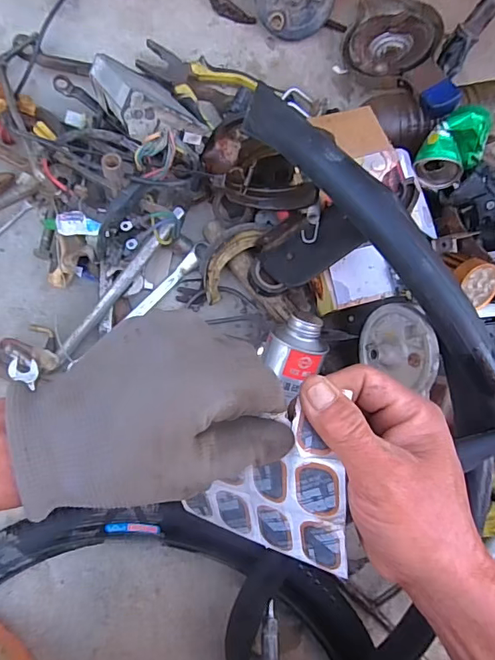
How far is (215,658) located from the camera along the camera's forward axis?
0.532 m

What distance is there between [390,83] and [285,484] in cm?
49.9

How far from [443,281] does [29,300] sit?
0.448 metres

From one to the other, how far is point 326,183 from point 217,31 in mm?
352

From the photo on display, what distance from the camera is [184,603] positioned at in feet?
1.749

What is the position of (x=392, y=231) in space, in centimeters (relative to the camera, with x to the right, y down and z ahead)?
(11.6, -7.9, 37.8)

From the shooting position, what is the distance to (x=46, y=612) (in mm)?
523

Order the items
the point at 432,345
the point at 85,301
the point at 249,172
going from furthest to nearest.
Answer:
the point at 85,301
the point at 249,172
the point at 432,345

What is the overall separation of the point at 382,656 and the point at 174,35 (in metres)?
0.783

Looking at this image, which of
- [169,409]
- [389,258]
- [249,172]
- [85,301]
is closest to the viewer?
[169,409]

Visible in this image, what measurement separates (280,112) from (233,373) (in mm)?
295

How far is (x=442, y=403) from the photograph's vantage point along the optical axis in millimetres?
479

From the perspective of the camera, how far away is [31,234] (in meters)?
0.560

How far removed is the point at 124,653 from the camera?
52.4cm

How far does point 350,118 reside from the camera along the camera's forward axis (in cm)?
53.9

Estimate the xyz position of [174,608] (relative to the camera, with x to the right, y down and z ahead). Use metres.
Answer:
(-0.083, 0.316, 0.532)

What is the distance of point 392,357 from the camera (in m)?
0.469

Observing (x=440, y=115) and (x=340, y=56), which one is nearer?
(x=440, y=115)

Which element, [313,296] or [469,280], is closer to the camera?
[469,280]

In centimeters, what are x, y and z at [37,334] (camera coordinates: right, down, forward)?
(-24.2, 0.5, 54.0)

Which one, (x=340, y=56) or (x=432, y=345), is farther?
(x=340, y=56)

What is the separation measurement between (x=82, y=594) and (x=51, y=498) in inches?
15.67

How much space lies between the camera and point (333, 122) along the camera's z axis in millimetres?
536
